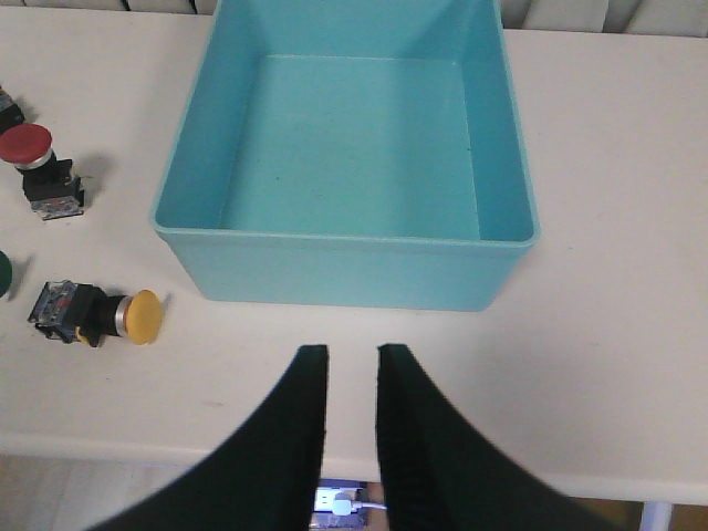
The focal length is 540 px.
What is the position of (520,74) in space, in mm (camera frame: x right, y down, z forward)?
(173, -181, 559)

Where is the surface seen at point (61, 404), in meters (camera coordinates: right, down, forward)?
(-0.193, 0.101, 0.367)

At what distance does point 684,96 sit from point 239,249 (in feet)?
1.555

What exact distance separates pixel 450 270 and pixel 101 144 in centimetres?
34.7

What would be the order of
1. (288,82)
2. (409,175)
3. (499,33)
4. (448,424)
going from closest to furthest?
(448,424), (499,33), (409,175), (288,82)

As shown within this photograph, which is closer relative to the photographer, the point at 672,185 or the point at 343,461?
the point at 343,461

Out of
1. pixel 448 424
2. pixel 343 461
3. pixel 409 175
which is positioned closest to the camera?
pixel 448 424

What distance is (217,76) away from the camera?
445 mm

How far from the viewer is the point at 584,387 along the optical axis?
1.246ft

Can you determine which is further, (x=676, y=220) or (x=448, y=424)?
(x=676, y=220)

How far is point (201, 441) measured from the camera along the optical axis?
35.6cm

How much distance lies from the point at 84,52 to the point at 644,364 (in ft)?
1.934

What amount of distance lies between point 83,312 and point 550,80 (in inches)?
18.72

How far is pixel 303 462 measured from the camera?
74 millimetres

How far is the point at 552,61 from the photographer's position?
571 mm

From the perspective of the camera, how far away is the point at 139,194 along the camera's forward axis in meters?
0.471

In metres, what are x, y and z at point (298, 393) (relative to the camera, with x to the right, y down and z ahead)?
(-0.009, 0.023, 0.090)

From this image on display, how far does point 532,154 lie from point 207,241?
1.034 feet

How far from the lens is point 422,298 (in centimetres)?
39.0

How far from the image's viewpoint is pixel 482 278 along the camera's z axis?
1.181 ft

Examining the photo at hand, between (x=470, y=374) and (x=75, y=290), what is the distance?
282mm

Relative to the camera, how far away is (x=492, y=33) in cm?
45.3

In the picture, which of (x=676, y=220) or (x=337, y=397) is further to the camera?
(x=676, y=220)
